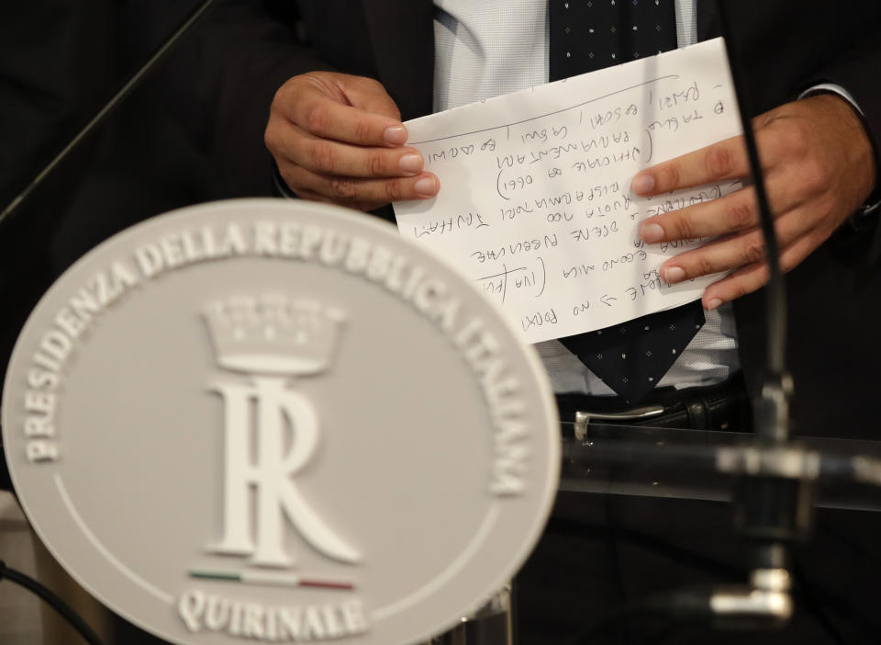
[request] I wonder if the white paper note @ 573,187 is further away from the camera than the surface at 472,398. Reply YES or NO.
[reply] YES
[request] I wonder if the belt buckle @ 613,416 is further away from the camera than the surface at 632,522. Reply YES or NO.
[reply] YES
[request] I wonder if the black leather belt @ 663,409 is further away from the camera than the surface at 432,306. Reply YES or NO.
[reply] YES
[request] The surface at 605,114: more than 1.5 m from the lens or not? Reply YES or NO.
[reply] NO
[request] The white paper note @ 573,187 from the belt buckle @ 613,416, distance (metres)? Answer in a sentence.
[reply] The distance of the white paper note @ 573,187 from the belt buckle @ 613,416 is about 0.145 m.
